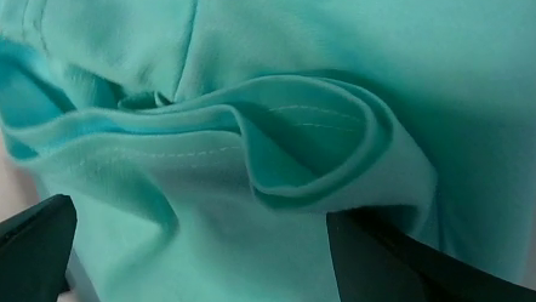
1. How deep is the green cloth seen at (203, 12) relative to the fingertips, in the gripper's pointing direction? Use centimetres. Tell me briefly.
4.3 cm ahead.
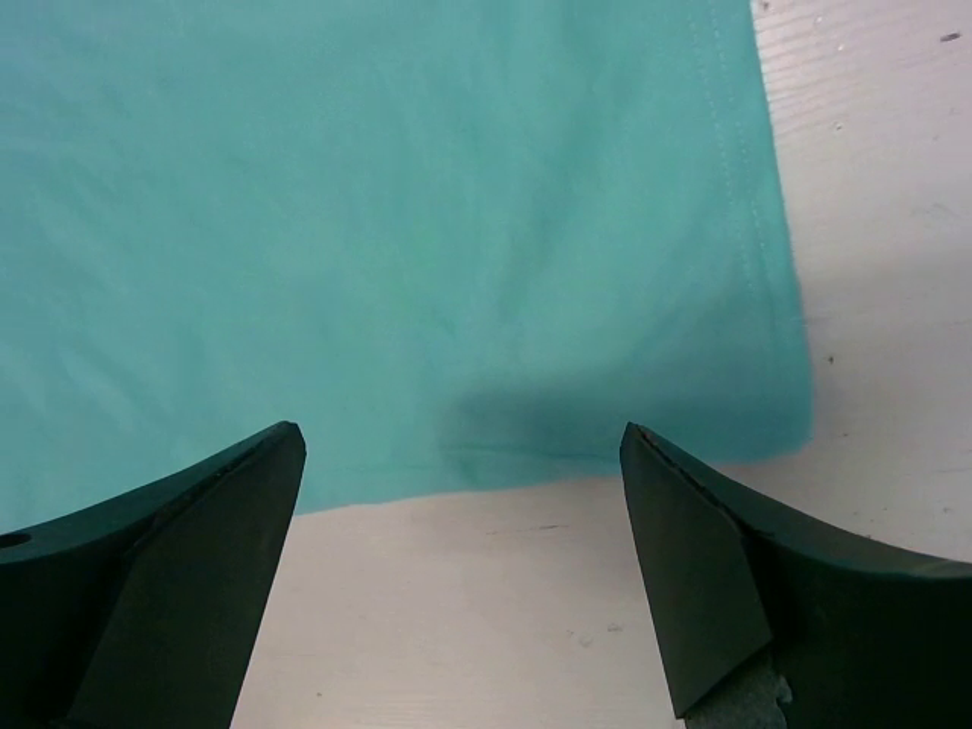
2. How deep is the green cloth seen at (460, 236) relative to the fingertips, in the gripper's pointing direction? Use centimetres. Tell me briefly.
10.2 cm ahead.
